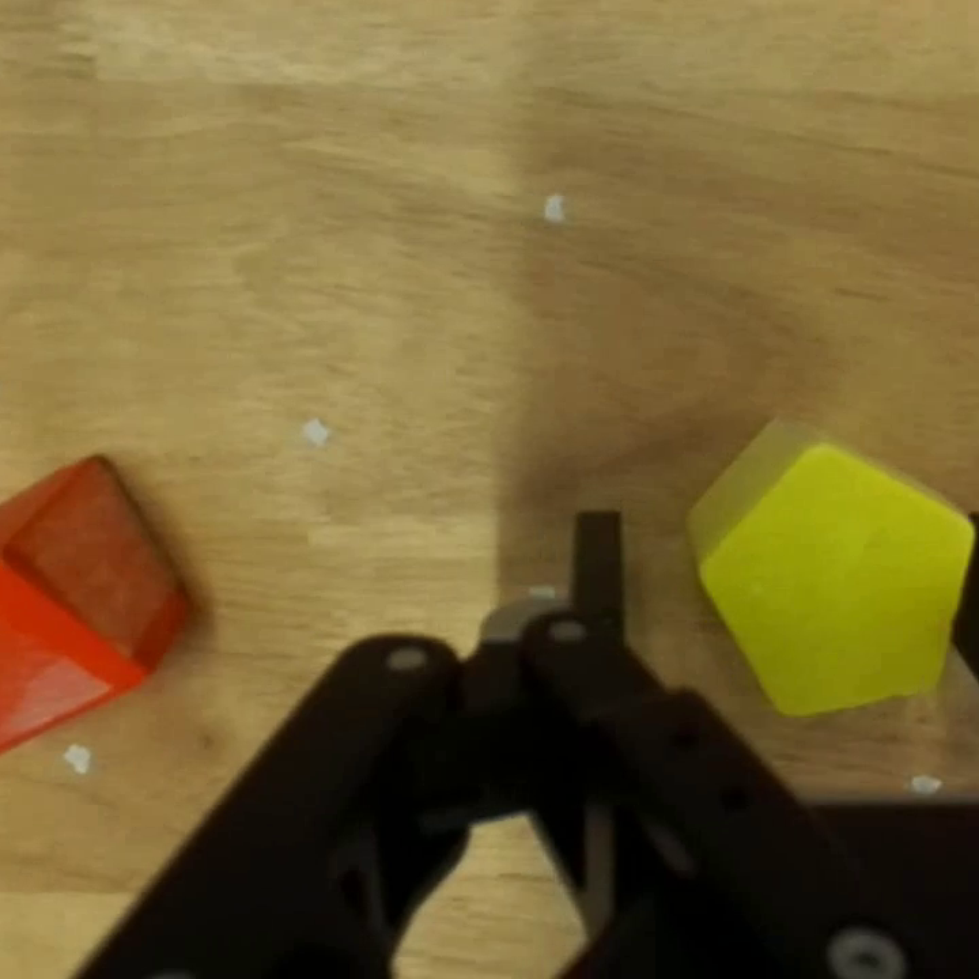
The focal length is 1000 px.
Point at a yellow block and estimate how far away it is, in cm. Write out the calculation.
Position in the image: (838, 586)
Edge pixels: (765, 695), (878, 466)
Size in pixels = sqrt((878 - 765)^2 + (695 - 466)^2) = 255 px
Real size ≈ 4.0 cm
Depth = focal length * real size / size in pixels = 1000 * 4.0 / 255 = 15.7 cm
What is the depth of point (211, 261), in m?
0.183
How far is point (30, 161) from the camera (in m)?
0.181
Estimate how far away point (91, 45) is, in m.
0.178
